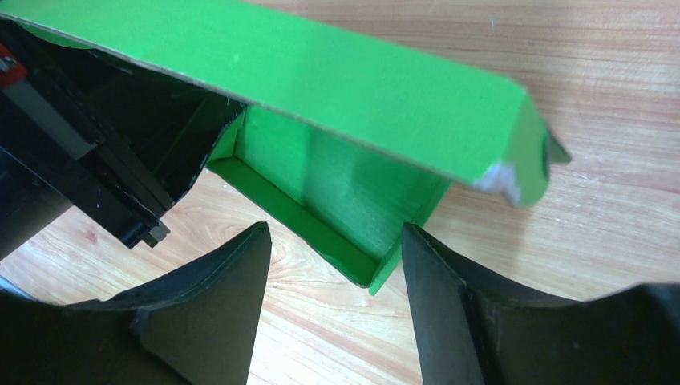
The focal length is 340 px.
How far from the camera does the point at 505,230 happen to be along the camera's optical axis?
0.157 m

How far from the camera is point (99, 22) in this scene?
0.249 ft

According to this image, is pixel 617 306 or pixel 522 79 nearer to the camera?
pixel 617 306

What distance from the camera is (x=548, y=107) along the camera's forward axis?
0.466ft

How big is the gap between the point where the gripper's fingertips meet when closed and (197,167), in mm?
71

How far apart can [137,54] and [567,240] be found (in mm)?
168

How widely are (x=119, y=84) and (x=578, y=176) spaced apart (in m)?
0.185

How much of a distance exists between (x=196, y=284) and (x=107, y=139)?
72 mm

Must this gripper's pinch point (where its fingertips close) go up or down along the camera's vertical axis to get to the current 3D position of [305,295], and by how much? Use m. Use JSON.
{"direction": "down", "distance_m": 0.048}

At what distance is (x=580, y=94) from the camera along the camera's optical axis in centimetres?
13.6

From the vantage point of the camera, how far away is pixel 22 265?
1.316 feet

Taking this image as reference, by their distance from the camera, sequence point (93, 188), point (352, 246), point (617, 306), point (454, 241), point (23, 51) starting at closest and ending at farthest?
point (617, 306) → point (23, 51) → point (93, 188) → point (454, 241) → point (352, 246)

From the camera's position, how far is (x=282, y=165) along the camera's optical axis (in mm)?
203

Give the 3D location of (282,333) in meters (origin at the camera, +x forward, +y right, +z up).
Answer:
(0.231, -0.036, -0.096)

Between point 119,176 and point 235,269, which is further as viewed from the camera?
point 119,176

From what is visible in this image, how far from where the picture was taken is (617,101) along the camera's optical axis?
0.132 m

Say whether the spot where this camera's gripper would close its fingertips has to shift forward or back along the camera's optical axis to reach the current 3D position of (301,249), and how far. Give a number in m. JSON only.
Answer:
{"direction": "forward", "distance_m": 0.063}

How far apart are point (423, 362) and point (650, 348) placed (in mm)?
86

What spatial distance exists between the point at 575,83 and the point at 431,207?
0.078m

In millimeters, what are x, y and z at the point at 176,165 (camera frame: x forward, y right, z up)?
(160, -75, 12)

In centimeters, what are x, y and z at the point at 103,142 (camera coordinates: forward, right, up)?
(11.7, -8.0, 1.6)

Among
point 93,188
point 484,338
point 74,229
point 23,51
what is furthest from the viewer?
point 74,229

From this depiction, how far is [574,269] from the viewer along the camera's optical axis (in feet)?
0.483

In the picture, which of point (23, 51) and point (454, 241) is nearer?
point (23, 51)

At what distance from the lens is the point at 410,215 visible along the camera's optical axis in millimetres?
171

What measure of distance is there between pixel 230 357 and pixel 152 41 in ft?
0.265

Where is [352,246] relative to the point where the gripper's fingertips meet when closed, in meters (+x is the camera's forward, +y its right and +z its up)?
(0.040, 0.015, -0.013)
